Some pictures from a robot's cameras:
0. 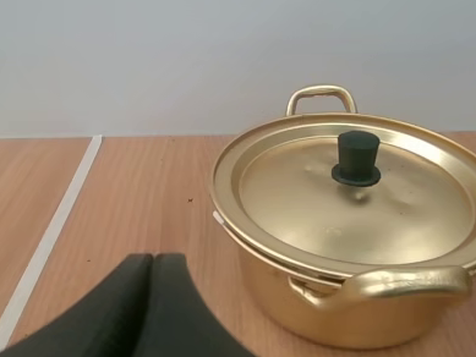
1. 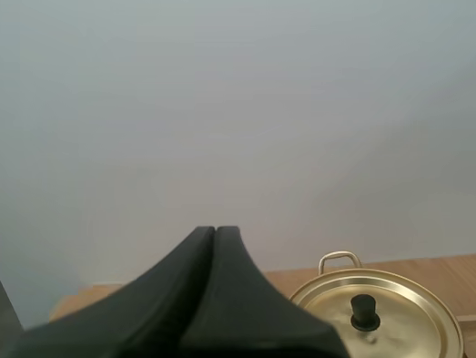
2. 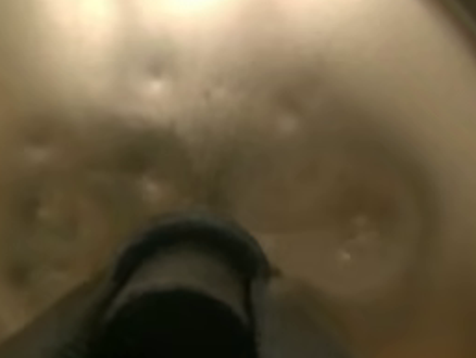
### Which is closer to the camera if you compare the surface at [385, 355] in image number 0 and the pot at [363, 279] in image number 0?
pot at [363, 279] in image number 0

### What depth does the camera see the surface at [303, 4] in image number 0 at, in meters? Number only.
0.424

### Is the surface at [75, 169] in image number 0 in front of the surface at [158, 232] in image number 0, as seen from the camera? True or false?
False

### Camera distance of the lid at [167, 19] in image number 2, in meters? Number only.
0.143

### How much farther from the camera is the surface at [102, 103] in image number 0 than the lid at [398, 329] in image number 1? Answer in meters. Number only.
0.141

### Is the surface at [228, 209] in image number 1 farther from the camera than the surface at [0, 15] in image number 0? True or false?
True

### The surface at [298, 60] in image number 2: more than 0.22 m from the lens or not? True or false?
False

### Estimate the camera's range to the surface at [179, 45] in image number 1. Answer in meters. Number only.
0.452

